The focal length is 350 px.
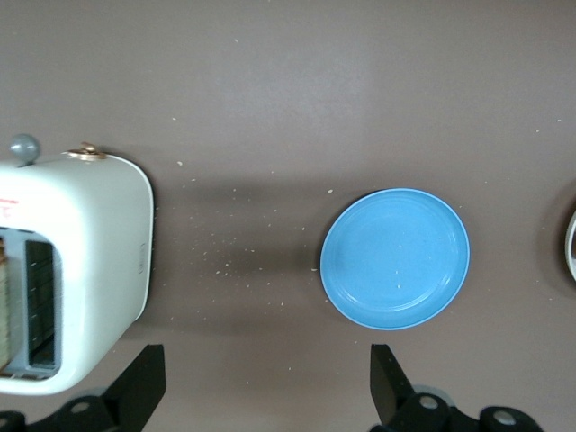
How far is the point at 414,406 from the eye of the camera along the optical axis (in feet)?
0.339

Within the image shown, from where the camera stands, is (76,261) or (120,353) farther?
(120,353)

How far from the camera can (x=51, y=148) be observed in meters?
0.437

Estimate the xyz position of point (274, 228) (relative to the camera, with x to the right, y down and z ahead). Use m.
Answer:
(-0.022, 0.011, 0.471)

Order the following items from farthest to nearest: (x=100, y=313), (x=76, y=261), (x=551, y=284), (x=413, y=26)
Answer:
1. (x=551, y=284)
2. (x=413, y=26)
3. (x=100, y=313)
4. (x=76, y=261)

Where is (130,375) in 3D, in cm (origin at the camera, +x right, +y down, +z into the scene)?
(-5.6, 5.5, 12.2)

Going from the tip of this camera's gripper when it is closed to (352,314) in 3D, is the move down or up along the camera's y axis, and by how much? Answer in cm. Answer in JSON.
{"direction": "down", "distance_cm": 6.9}

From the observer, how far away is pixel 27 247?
1.010 feet

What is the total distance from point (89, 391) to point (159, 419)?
115mm

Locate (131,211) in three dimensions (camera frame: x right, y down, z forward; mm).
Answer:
(-178, -9, 388)

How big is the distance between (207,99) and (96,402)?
0.385m

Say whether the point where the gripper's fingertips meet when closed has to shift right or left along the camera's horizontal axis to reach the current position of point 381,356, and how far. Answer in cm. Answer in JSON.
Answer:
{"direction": "right", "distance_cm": 4.6}

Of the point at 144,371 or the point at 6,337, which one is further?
the point at 6,337

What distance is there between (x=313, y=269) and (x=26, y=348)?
328 mm

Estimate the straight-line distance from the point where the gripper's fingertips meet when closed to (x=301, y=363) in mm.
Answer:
391

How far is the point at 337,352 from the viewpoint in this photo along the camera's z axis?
52.0cm

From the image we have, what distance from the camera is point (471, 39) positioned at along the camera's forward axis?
0.421 m

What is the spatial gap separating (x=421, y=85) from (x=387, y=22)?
0.086m

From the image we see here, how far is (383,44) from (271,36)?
136mm

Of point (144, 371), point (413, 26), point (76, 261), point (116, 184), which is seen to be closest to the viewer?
point (144, 371)

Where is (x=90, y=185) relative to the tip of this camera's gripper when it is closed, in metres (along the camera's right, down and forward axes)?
(-0.178, -0.094, 0.161)

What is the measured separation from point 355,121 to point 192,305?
1.106 feet

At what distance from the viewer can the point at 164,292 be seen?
489mm

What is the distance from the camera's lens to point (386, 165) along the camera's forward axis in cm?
45.5

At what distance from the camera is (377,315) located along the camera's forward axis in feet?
1.619

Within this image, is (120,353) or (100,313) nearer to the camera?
(100,313)

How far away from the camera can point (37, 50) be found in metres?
0.411
